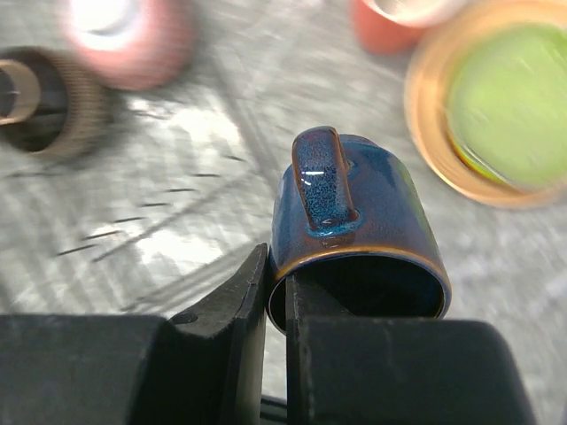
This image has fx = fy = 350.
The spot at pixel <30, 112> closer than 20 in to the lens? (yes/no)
Yes
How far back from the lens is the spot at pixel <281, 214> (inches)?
5.2
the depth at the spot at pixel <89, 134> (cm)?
34.0
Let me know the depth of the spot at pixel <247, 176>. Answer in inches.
14.8
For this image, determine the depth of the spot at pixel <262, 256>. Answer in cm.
12.6
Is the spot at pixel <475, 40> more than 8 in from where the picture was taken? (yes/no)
Yes
